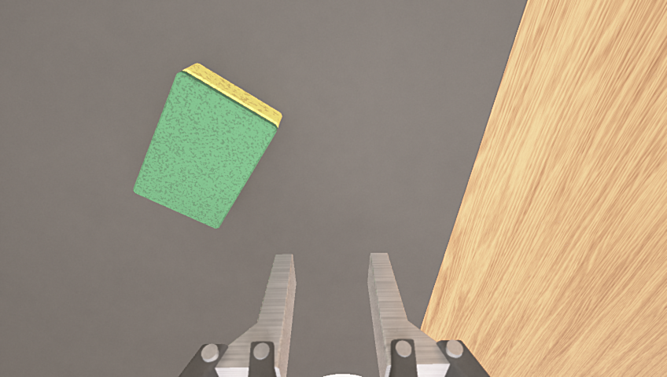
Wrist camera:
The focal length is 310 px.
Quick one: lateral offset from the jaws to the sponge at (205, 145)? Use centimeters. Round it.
7 centimeters left to line up with the sponge at (205, 145).
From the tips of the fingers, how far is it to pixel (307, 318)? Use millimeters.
The fingertips are 197 millimeters from pixel (307, 318).
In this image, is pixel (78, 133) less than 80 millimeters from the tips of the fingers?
no
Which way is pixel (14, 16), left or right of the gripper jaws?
Left, no doubt.
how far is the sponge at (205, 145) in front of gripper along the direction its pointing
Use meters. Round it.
It's 0.07 meters.
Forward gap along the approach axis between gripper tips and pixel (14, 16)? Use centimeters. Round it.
About 10 centimeters along the axis.
